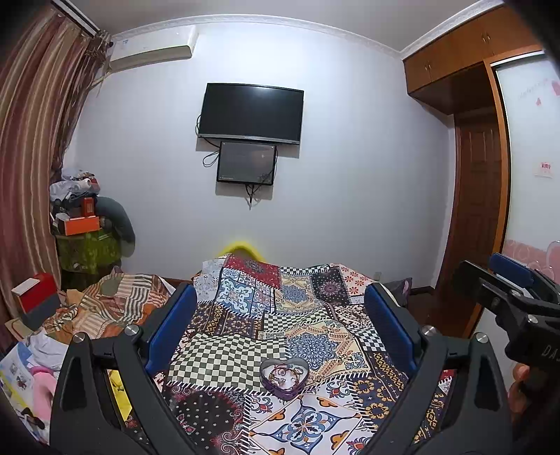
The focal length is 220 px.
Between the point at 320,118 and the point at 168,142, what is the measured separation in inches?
46.72

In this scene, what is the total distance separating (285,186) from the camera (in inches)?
62.31

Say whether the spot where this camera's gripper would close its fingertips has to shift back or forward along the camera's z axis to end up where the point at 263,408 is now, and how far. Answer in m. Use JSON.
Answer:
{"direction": "forward", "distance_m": 0.156}

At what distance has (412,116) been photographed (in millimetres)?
1613

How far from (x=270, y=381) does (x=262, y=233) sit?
131.4 cm

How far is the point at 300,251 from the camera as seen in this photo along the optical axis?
1.691 metres

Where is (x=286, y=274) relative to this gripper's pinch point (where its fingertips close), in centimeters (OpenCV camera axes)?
(2.9, 19.7, 86.5)

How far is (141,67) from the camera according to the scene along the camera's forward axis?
1210mm

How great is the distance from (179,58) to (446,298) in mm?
3426

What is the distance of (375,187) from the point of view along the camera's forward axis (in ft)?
5.511

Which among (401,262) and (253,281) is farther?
(401,262)

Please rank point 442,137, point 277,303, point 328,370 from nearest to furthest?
point 328,370, point 277,303, point 442,137

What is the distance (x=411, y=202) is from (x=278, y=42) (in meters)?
1.883

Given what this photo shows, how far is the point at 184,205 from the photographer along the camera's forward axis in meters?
1.501

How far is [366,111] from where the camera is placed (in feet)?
5.095

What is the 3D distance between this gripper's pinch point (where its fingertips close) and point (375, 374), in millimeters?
400

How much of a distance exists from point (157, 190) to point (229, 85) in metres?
0.962

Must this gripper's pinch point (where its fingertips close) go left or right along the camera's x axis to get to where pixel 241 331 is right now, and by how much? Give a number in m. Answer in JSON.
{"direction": "left", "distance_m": 0.107}

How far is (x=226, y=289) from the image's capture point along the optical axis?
69.2 cm

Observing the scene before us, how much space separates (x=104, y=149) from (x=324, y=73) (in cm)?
198.7

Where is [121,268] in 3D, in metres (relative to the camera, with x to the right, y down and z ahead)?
(-1.401, 0.383, 1.494)

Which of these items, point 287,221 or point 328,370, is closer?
point 328,370

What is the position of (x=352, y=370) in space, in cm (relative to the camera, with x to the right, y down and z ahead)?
(14.7, 29.7, 35.1)

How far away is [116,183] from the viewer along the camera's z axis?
4.502 ft

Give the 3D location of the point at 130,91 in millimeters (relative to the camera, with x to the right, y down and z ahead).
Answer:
(-1308, -1165, 1244)

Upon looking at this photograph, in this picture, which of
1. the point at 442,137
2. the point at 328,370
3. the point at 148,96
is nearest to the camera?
the point at 328,370

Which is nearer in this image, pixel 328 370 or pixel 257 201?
pixel 328 370
